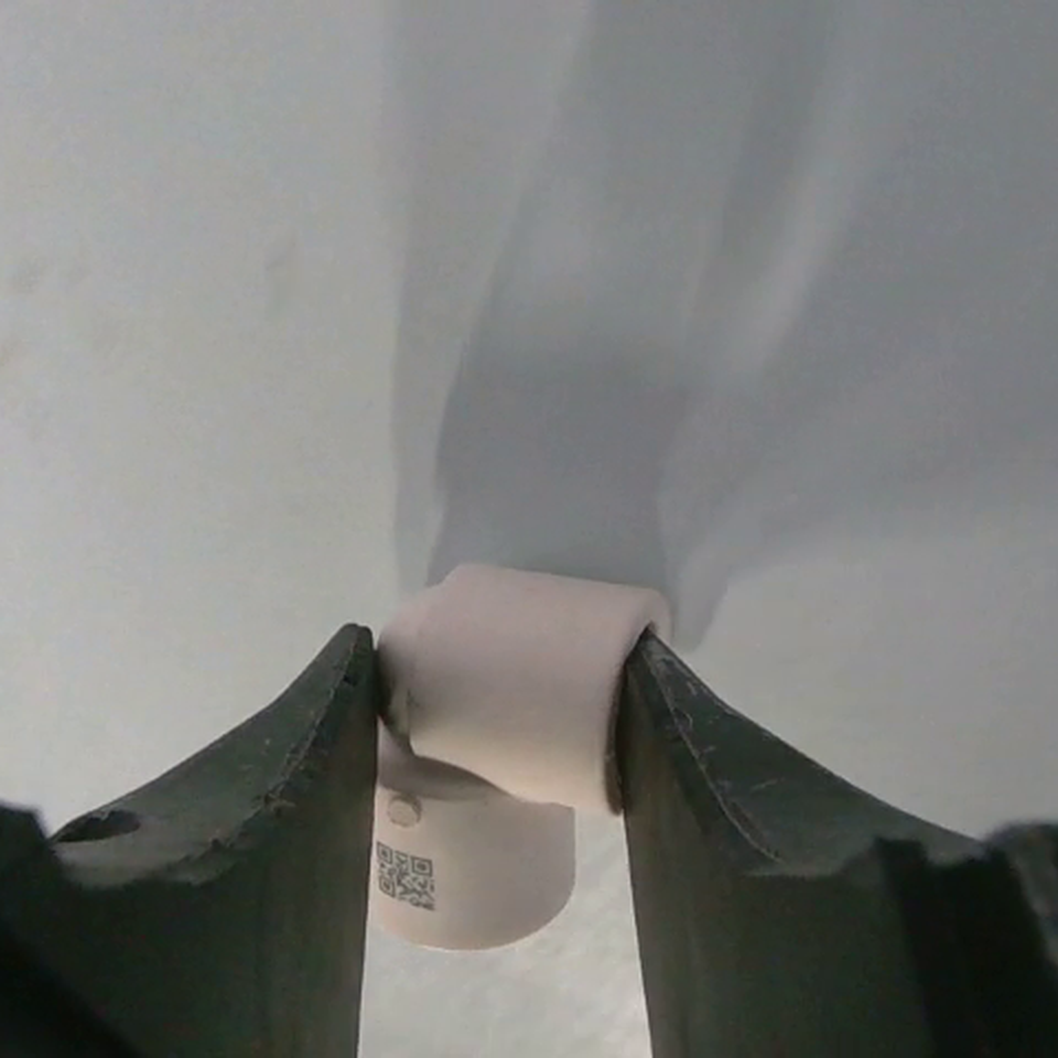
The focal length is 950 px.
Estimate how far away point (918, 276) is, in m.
0.117
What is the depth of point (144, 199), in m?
0.146
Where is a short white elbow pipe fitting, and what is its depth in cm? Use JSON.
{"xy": [508, 644], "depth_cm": 13.1}
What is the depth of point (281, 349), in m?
0.151
